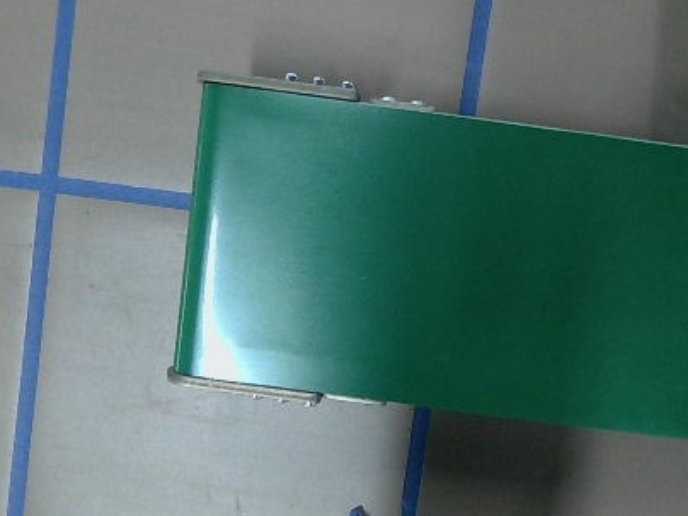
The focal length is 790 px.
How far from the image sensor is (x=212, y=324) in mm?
407

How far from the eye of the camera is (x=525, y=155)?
38.9 centimetres

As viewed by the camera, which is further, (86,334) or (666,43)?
(86,334)

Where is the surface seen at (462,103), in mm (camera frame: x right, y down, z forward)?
(69, -91, 459)

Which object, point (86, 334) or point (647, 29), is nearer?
point (647, 29)

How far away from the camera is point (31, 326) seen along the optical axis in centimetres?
48.8

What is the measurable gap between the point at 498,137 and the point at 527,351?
11.0 centimetres

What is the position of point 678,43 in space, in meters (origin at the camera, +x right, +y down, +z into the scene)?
(0.195, -0.125, 0.448)

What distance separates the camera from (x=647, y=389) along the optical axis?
393 mm

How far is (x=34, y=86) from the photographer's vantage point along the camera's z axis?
0.48 meters

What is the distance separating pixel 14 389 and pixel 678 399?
38.4cm

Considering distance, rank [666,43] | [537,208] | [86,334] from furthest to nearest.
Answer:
[86,334]
[666,43]
[537,208]

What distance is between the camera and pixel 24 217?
48.3 centimetres

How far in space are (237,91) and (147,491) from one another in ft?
0.84

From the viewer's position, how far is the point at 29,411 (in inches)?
19.40

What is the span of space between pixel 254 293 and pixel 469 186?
0.12 m

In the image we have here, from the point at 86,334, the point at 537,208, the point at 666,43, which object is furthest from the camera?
the point at 86,334

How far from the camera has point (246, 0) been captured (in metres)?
0.46

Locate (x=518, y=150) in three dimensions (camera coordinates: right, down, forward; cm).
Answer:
(8.7, -5.4, 38.9)

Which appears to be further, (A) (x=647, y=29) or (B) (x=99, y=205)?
(B) (x=99, y=205)

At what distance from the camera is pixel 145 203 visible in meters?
0.48

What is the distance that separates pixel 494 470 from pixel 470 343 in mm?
120

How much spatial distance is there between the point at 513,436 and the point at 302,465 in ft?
0.43
